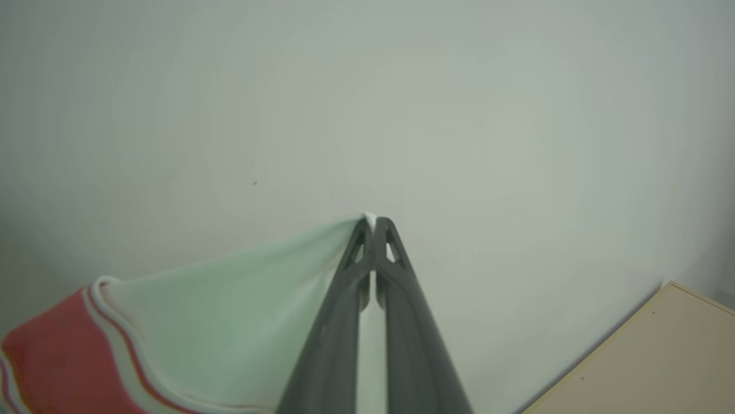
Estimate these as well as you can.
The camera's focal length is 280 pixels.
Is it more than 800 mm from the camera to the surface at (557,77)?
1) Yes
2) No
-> 2) No
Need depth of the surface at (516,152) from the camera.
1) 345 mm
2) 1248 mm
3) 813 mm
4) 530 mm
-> 1) 345 mm
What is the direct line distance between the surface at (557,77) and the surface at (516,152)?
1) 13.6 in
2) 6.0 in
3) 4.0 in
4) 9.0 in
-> 3) 4.0 in
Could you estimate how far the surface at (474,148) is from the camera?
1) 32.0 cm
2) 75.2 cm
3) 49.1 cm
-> 1) 32.0 cm
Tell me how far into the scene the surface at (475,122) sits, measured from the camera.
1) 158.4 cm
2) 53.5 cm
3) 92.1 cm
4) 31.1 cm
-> 4) 31.1 cm
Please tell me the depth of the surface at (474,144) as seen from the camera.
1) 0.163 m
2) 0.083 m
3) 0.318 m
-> 3) 0.318 m
